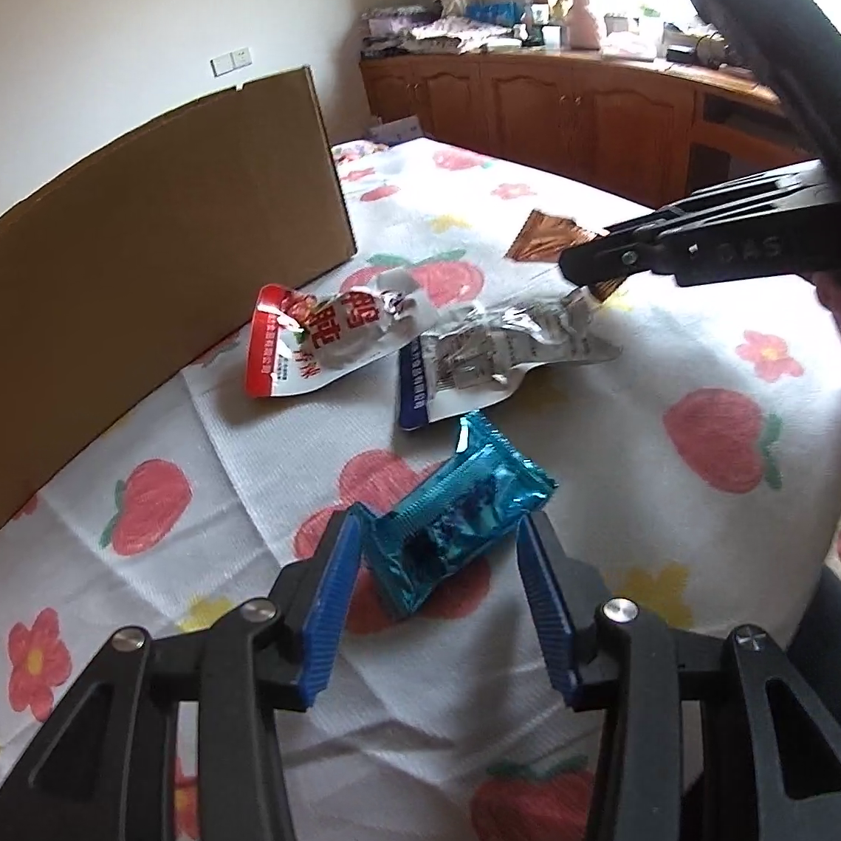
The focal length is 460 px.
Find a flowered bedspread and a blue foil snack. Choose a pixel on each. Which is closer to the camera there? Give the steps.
Flowered bedspread: at (700, 458), depth: about 14.3 cm
Blue foil snack: at (474, 501), depth: about 12.2 cm
Depths: 12.2 < 14.3
Closer to the camera: blue foil snack
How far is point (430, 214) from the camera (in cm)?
29.2
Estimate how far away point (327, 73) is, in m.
1.60
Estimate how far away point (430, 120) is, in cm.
162.3
